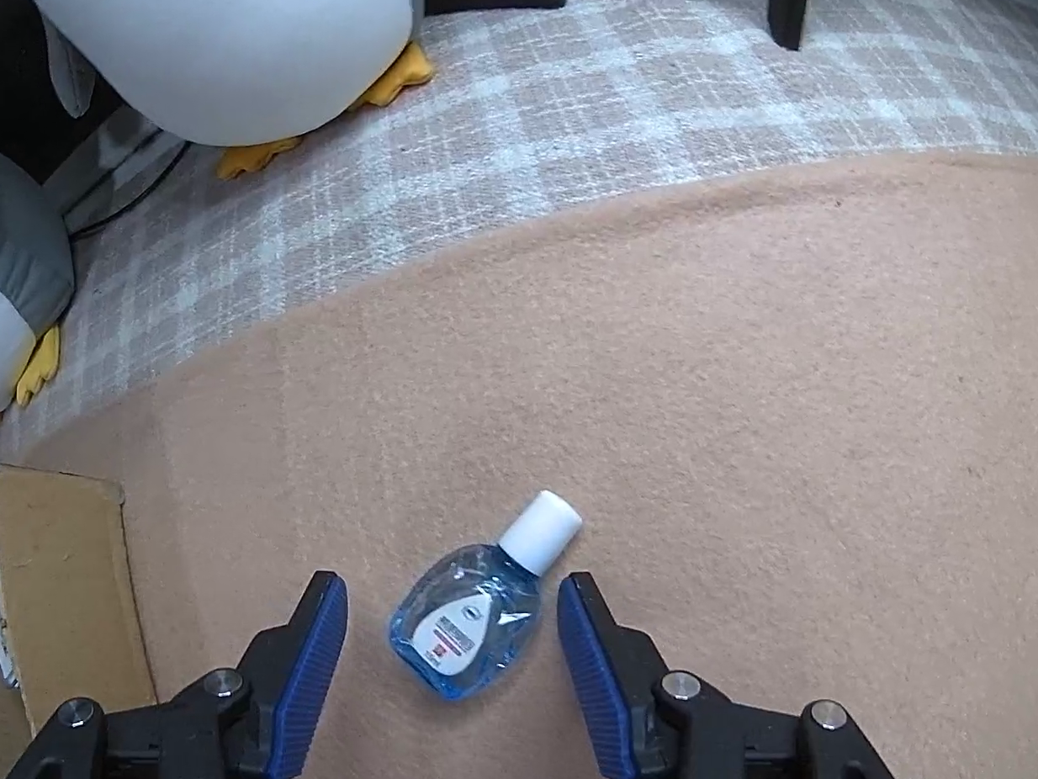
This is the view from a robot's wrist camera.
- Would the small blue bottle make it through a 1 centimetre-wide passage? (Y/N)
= N
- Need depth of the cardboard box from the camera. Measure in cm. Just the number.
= 15.0
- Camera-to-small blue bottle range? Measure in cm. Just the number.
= 11.6
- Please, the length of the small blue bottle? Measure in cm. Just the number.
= 5.4
